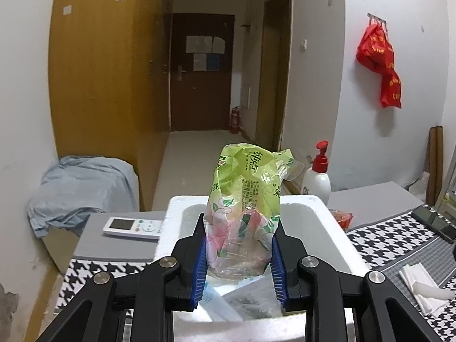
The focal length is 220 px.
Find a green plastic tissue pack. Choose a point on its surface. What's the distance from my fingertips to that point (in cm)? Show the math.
Where the fingertips would meet: at (237, 219), depth ≈ 13.1 cm
Green plastic tissue pack: at (246, 199), depth ≈ 10.8 cm
Forward = object depth − fingertip depth = 10.8 − 13.1 = -2.3 cm
Right of the fingertips ≈ 0.4 cm
Down from the fingertips ≈ -1.6 cm
Distance = √(forward² + right² + down²) = √((-2.3)² + 0.4² + (-1.6)²) = 2.8 cm
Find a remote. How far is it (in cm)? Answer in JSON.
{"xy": [133, 227], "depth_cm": 39.7}
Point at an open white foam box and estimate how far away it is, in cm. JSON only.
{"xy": [335, 247], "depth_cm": 18.5}
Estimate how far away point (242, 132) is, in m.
3.71
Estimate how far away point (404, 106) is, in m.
1.46
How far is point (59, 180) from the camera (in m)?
0.96
